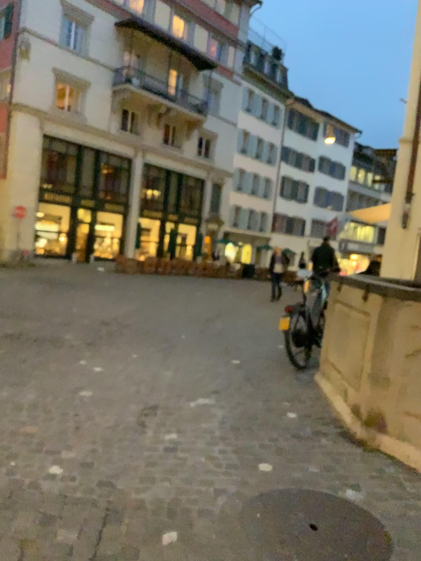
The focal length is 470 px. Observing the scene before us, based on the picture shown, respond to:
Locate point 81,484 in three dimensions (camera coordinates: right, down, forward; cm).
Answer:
(-68, 111, 250)

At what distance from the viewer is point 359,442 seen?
3236 mm

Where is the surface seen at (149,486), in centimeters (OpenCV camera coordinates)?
(-33, 114, 254)

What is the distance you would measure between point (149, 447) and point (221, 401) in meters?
1.06

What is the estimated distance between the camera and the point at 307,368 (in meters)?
4.93

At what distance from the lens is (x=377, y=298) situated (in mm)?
3344

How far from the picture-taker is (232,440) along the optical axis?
125 inches

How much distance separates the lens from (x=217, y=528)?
2.22 meters

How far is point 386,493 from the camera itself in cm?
262

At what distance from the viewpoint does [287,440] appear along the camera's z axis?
3.23m

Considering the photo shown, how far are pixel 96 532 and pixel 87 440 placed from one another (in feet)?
3.01

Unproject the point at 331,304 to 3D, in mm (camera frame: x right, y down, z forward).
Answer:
(1129, 282, 4391)

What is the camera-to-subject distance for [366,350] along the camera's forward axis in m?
3.47

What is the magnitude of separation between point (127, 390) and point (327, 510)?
209 centimetres

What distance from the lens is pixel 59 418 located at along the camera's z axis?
3.29 meters

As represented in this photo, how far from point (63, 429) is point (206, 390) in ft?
4.68
